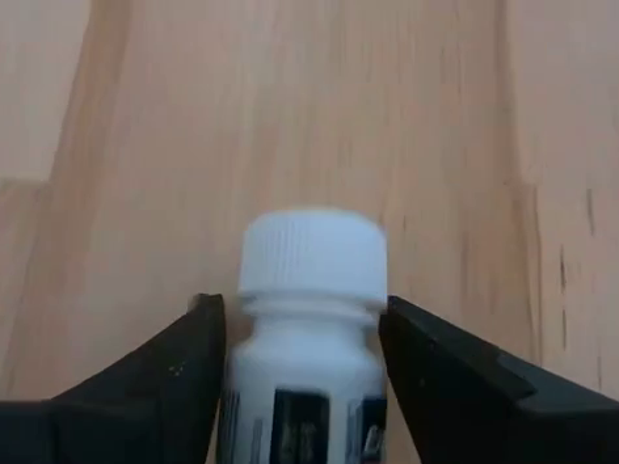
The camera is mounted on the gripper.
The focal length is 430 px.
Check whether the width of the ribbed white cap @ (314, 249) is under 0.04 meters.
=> Yep.
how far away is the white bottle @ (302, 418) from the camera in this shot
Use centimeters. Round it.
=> Around 7 centimeters.
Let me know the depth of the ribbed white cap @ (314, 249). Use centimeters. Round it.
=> Around 8 centimeters.
